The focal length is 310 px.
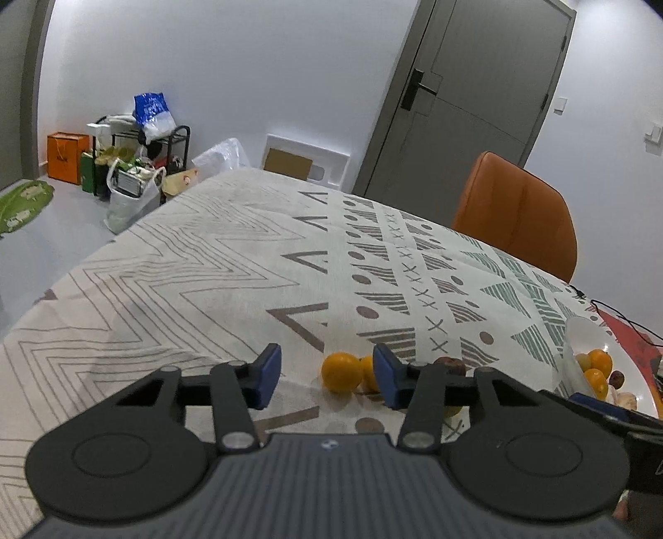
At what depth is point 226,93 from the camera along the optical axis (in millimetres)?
1387

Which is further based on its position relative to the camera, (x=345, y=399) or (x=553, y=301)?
(x=553, y=301)

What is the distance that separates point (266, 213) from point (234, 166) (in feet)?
4.029

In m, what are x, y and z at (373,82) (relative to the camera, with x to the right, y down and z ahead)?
(0.224, -0.983, 1.328)

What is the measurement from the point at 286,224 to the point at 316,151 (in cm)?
134.1

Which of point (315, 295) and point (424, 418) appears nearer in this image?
point (424, 418)

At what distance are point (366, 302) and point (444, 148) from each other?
60.43 inches

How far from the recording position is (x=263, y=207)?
1.143 ft

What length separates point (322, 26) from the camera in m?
1.169

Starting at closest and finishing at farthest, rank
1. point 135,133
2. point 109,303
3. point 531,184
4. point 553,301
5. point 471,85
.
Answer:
1. point 109,303
2. point 553,301
3. point 531,184
4. point 471,85
5. point 135,133

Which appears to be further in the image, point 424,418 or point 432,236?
point 432,236

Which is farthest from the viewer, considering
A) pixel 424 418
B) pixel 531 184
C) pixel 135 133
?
pixel 135 133

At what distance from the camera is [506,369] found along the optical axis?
0.780 feet

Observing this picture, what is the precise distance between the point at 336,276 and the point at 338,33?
1523 mm

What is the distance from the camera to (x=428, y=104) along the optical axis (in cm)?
135.6

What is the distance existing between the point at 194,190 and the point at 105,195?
174.0 cm

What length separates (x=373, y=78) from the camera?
131.3cm

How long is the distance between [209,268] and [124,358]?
0.335 feet

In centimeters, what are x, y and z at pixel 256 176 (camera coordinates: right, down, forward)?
(-10.7, -14.8, 42.8)

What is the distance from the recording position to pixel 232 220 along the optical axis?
12.03 inches

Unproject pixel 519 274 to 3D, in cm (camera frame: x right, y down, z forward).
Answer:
(30.5, -0.5, 42.7)

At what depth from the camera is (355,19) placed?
113.4 cm

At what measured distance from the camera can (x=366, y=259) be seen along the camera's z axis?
31.7 cm
